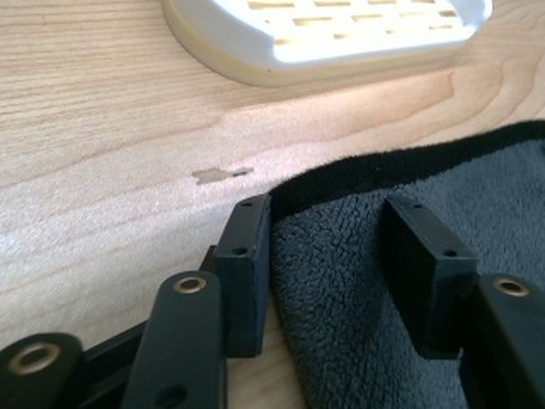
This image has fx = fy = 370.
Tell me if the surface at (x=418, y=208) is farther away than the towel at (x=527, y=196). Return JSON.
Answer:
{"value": false}
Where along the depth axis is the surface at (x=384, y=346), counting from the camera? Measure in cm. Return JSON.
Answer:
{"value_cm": 9.0}
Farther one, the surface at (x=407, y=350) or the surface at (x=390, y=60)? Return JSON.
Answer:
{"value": "surface at (x=390, y=60)"}
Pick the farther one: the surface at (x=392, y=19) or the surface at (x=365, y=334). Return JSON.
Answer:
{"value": "surface at (x=392, y=19)"}
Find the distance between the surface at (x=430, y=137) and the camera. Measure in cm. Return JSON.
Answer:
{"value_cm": 16.3}
